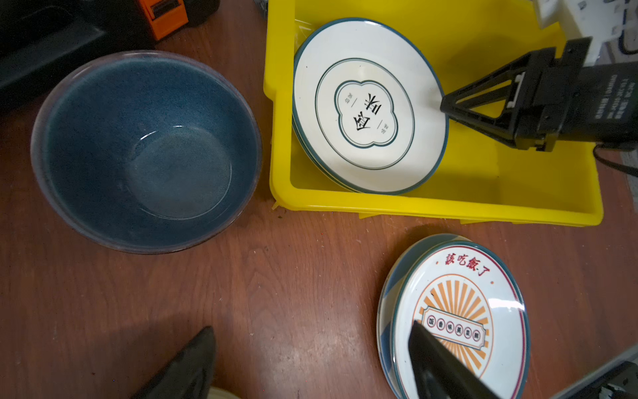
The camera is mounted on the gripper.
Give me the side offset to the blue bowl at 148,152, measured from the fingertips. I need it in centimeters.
left 15.0 cm

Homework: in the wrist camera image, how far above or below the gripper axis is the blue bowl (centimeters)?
up 3.8 cm

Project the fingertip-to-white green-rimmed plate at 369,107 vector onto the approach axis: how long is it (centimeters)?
roughly 23.4 cm

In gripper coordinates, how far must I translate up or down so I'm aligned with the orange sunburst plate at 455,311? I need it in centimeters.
down 14.1 cm

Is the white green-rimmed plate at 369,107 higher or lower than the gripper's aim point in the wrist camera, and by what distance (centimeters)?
up 6.7 cm

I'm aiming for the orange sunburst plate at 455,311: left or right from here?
right

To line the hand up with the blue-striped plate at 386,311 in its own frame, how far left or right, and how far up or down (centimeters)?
right 8.0 cm and down 11.3 cm

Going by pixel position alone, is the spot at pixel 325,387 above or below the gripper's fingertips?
below

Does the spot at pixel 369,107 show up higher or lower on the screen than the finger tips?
higher

